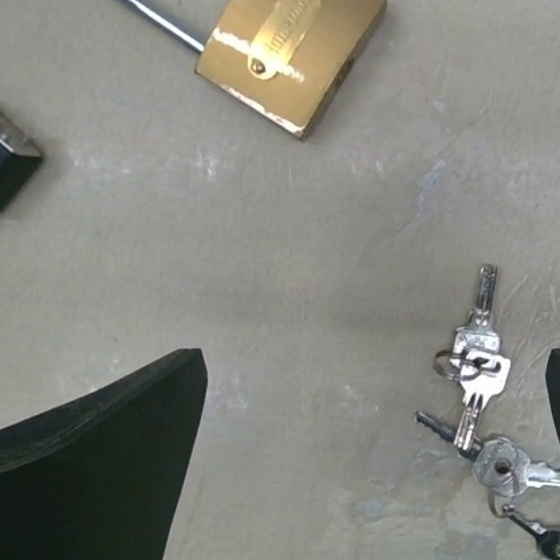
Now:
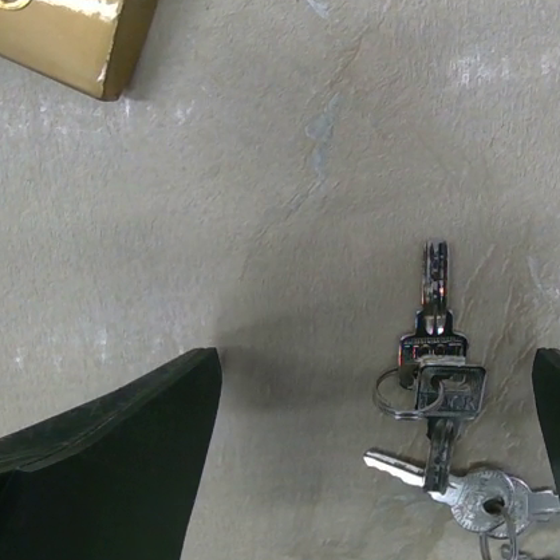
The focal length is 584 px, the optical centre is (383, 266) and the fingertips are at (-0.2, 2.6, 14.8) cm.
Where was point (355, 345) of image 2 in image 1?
[422, 330]
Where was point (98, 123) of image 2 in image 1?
[285, 154]
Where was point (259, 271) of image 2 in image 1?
[368, 267]
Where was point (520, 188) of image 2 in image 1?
[550, 239]
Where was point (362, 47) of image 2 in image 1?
[462, 134]
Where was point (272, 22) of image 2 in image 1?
[409, 110]
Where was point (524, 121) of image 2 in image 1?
[559, 195]
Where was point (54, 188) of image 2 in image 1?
[244, 190]
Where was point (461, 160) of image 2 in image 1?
[514, 214]
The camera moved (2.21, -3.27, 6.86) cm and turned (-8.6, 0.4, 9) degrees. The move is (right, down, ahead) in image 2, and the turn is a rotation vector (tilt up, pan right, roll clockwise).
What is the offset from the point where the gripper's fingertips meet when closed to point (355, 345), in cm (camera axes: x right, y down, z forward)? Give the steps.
Match in image 1: (422, 330)
Lens distortion: small
With the camera's turn undone = (422, 330) rotated by (8.6, -0.4, -9) degrees = (420, 236)
Parallax in y = 236 − 345 = -109 px
Pixels from centre = 236 − 266 = -30 px
Depth = (focal length × move down − pixels from centre × move ahead) ÷ parallax = (584 × (-3.27) − (-30) × 6.86) ÷ (-109) = (-1909.68 − (-205.8)) ÷ (-109) = -1703.88 ÷ (-109) = 15.6 cm
Right of the camera = (x − centre x) × depth ÷ focal length = (355 − 383) × 15.6 ÷ 584 = -0.7 cm
Down from the camera = (y − centre y) × depth ÷ focal length = (345 − 266) × 15.6 ÷ 584 = 2.1 cm
Offset = (right, down, depth) − fingertips = (-0.7, 2.1, 15.6) − (-0.2, 2.6, 14.8) = (-0.5, -0.5, 0.8) cm
Would closing now pinch that exact spot? maybe
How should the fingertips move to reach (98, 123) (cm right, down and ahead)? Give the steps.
Match in image 1: (285, 154)
Lens distortion: small
With the camera's turn undone = (285, 154) rotated by (8.6, -0.4, -9) degrees = (253, 78)
Parallax in x = 253 − 98 = 155 px
Pixels from centre = 253 − 383 = -130 px
Depth = (focal length × move right − pixels from centre × move ahead) ÷ parallax = (584 × 2.21 − (-130) × 6.86) ÷ 155 = (1290.64 − (-891.8)) ÷ 155 = 2182.44 ÷ 155 = 14.1 cm
Right of the camera = (x − centre x) × depth ÷ focal length = (98 − 383) × 14.1 ÷ 584 = -6.9 cm
Down from the camera = (y − centre y) × depth ÷ focal length = (123 − 266) × 14.1 ÷ 584 = -3.5 cm
Offset = (right, down, depth) − fingertips = (-6.9, -3.5, 14.1) − (-0.2, 2.6, 14.8) = (-6.7, -6.1, -0.7) cm
Would closing now pinch that exact spot? no
